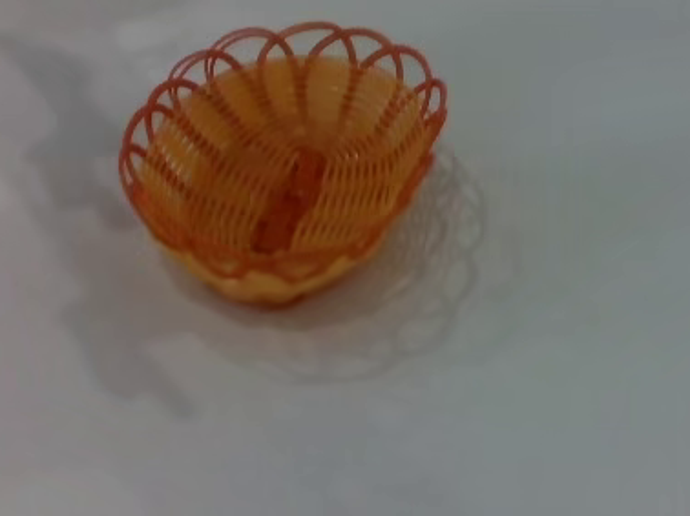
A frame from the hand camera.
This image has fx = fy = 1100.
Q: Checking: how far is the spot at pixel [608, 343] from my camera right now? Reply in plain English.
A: The spot at pixel [608, 343] sits about 410 mm away.
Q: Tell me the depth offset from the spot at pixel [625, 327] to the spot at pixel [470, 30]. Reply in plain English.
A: The spot at pixel [470, 30] is 193 mm farther back.
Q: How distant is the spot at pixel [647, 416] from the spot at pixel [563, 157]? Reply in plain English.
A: The distance is about 163 mm.
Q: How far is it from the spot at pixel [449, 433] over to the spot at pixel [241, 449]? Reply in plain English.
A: Just about 70 mm.
